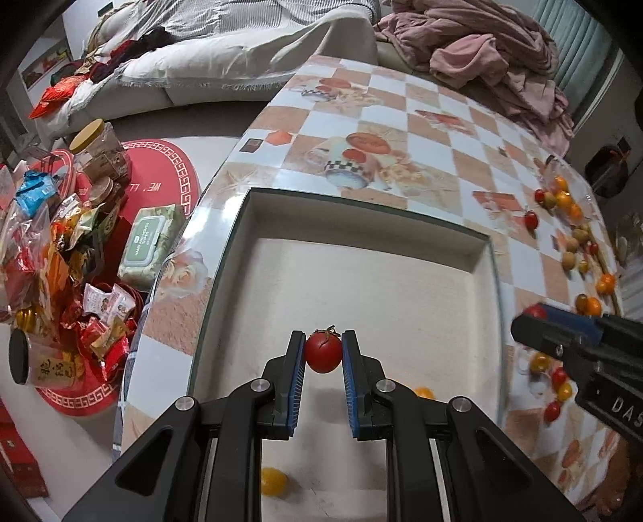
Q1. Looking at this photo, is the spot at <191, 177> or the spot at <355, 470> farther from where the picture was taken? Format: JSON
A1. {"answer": "spot at <191, 177>"}

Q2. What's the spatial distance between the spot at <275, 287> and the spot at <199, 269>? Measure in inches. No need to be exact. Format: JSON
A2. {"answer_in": 3}

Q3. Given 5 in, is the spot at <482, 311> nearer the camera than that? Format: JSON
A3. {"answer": false}

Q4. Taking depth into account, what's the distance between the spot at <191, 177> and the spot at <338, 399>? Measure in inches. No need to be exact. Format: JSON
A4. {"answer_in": 21}

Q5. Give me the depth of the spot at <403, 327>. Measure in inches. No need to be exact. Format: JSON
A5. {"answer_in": 7}

